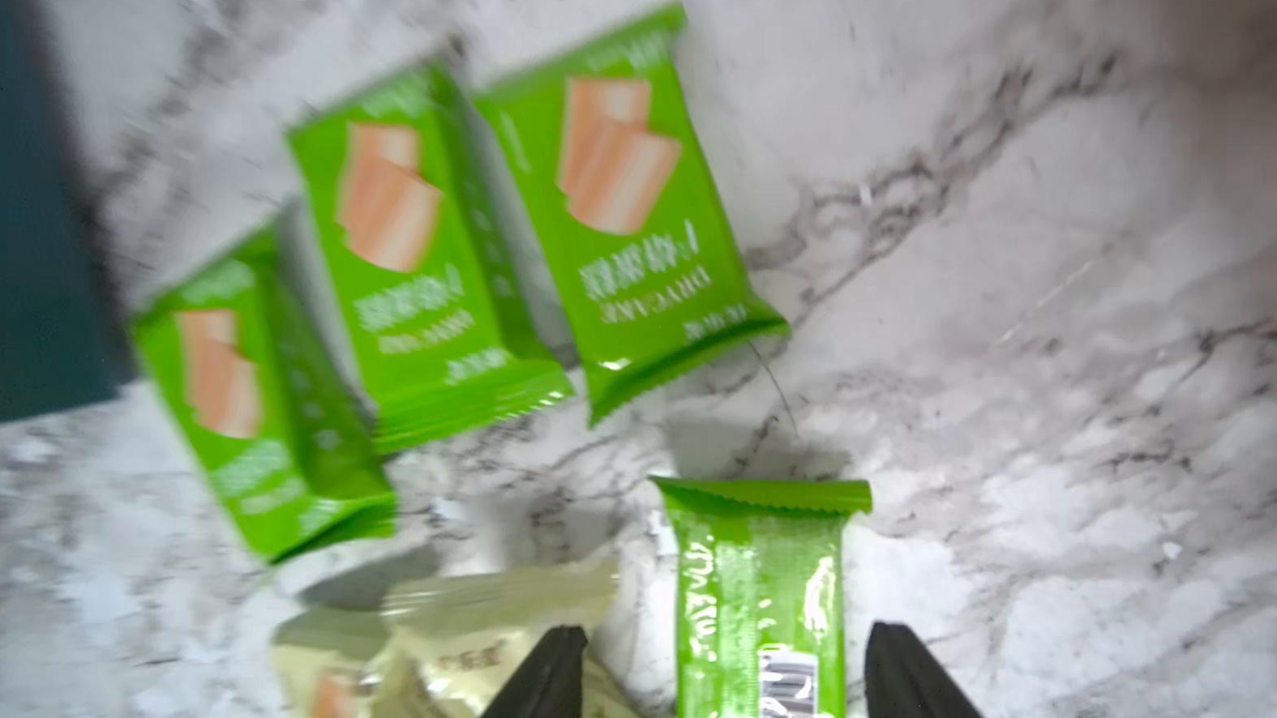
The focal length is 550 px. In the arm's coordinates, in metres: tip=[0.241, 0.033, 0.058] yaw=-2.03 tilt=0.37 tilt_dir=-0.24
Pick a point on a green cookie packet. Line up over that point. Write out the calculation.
Green cookie packet: at (456, 365)
Going straight down, the gripper lands at: (728, 558)
Gap right in the image ~ -0.066 m
Gap up in the image ~ 0.043 m
Image right, in the arm's axes = (cos(yaw), sin(yaw)) = (cos(-2.03), sin(-2.03)) = (-0.443, -0.896)
Image up, in the arm's axes = (-sin(yaw), cos(yaw)) = (0.896, -0.443)
Move = gap right * image right + gap up * image up = -0.066 * (-0.443, -0.896) + 0.043 * (0.896, -0.443) = (0.068, 0.040) m
Goal = tip + move = (0.241, 0.033) + (0.068, 0.040) = (0.309, 0.073) m
Distance to move = sqrt(0.068**2 + 0.040**2) = 0.079 m
Already lined up (within 0.02 m)? 0.079 >= 0.02, so no
